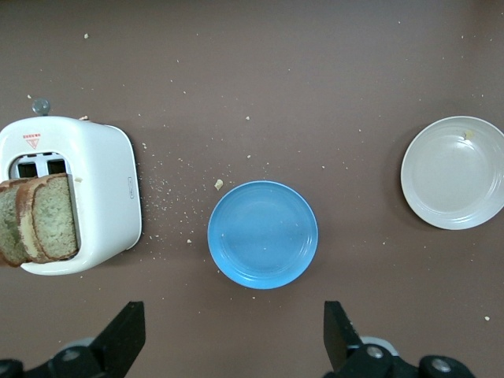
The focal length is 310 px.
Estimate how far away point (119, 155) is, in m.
0.498
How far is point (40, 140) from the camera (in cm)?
40.6
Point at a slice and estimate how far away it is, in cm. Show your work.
Location: (46, 226)
Endpoints: (39, 178), (51, 260)
Apparent size = √((51 − 39)² + (260 − 178)²) = 83 px
True size ≈ 10.3 cm
Distance from the camera = focal length × true size ÷ apparent size = 310 × 10.3 ÷ 83 = 38.5 cm
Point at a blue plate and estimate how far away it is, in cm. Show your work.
Location: (263, 231)
Endpoints: (208, 235), (317, 235)
Apparent size = 317 − 208 = 109 px
True size ≈ 19.7 cm
Distance from the camera = focal length × true size ÷ apparent size = 310 × 19.7 ÷ 109 = 56.0 cm
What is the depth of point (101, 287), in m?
0.590
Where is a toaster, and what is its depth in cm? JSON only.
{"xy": [39, 146], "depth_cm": 40.7}
